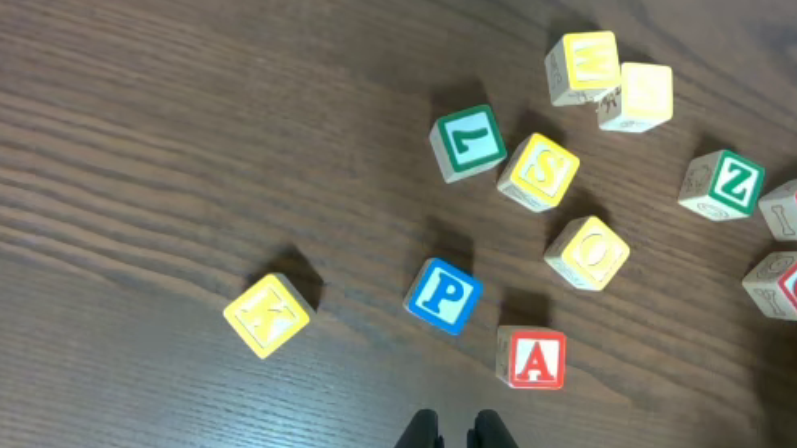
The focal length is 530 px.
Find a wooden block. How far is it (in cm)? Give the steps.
Pixel: (271, 311)
Edges: (242, 336), (296, 291)
Size in pixels = sqrt((296 - 242)^2 + (336 - 291)^2) = 70 px
True size ≈ 3.3 cm
Depth = focal length * true size / size in pixels = 530 * 3.3 / 70 = 25.0 cm
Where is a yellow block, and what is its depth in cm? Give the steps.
Pixel: (546, 165)
Edges: (521, 157), (569, 183)
Size in pixels = sqrt((569 - 521)^2 + (183 - 157)^2) = 55 px
True size ≈ 2.9 cm
Depth = focal length * true size / size in pixels = 530 * 2.9 / 55 = 27.9 cm
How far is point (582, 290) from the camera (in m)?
0.308
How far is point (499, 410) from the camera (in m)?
0.298
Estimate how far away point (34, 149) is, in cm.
26.3
